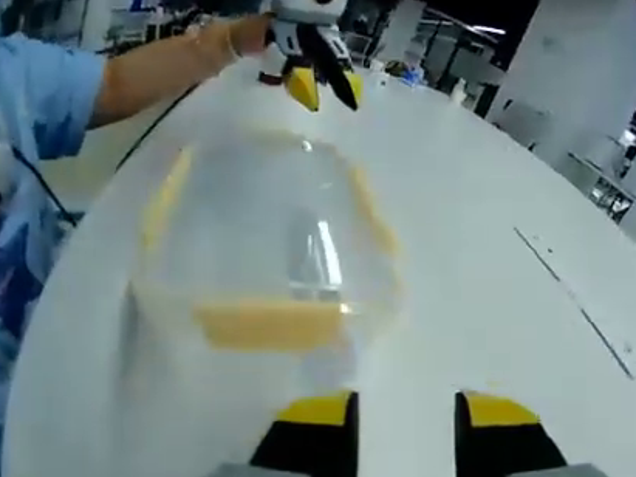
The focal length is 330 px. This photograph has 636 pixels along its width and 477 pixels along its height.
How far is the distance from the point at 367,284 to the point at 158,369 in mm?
183

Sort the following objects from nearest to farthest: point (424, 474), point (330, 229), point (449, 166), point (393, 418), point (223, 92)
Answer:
point (424, 474) < point (393, 418) < point (330, 229) < point (449, 166) < point (223, 92)

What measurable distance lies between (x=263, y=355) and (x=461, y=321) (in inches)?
6.77

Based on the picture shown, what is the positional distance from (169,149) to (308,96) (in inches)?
9.05

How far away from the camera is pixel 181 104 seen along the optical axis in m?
0.577

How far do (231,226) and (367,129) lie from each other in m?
0.457

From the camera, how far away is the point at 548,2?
2.204m

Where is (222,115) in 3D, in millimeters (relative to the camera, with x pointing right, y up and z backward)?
(-187, 221, -555)

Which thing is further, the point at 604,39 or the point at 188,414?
the point at 604,39

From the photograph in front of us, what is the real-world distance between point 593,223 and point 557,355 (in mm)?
608

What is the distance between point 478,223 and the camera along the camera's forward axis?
424mm

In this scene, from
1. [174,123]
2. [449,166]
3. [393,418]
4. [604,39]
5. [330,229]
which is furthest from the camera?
[604,39]

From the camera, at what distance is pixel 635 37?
1522 mm

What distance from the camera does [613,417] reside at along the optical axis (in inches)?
6.74

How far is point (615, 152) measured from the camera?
172.3 cm

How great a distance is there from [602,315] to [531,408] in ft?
0.791

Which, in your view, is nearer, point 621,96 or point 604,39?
point 604,39

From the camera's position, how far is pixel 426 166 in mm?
563

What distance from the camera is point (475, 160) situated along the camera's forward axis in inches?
27.72

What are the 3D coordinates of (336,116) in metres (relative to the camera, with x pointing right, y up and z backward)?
(0.031, 0.269, -0.692)

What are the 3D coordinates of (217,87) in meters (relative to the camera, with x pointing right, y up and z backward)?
(-0.267, 0.362, -0.719)

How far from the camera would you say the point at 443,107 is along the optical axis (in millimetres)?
1288
